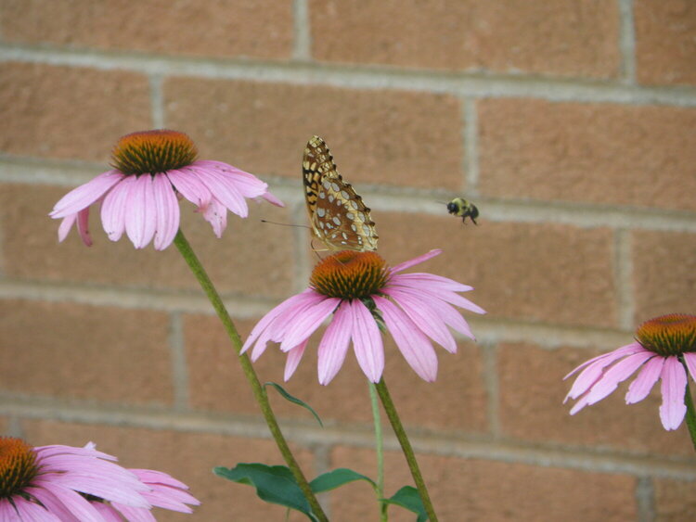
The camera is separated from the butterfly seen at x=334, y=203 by 23.6 in.
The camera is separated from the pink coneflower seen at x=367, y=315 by 21.5 in.
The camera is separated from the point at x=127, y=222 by 21.6 in.
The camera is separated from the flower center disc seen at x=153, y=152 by 23.3 in.
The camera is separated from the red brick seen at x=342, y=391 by 34.6 in.
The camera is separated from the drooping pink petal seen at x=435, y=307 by 21.5 in.
